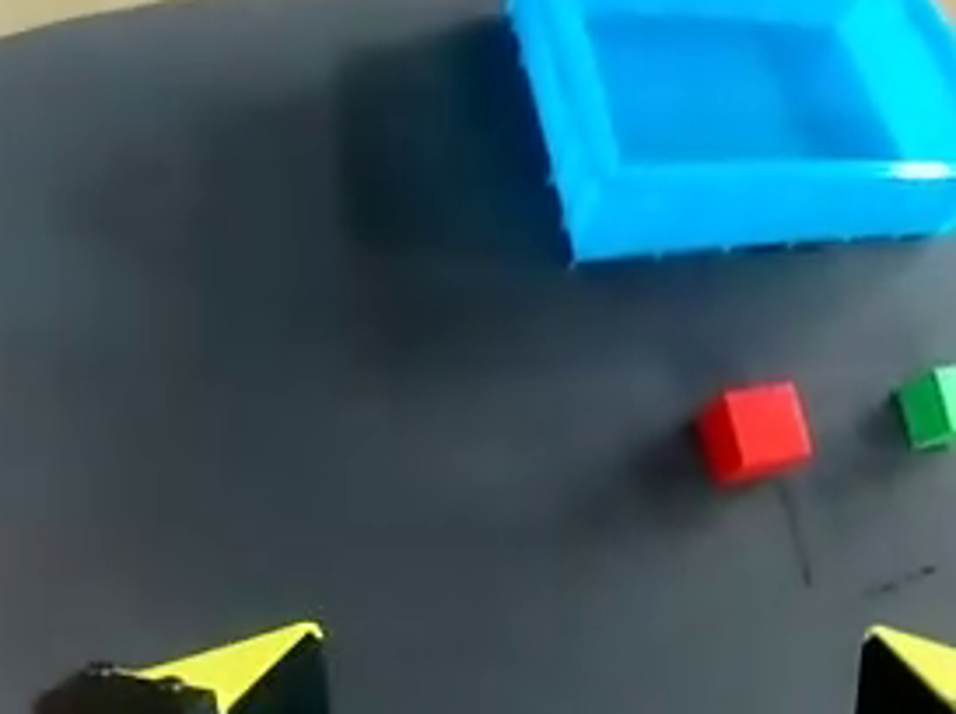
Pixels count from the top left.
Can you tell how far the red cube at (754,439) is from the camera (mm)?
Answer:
268 mm.
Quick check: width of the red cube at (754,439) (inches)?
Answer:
1.6 in.
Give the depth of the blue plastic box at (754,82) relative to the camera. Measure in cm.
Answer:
37.1 cm.
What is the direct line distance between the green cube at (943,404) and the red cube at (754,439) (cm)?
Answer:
9.8 cm.
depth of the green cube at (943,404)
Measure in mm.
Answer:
296 mm.
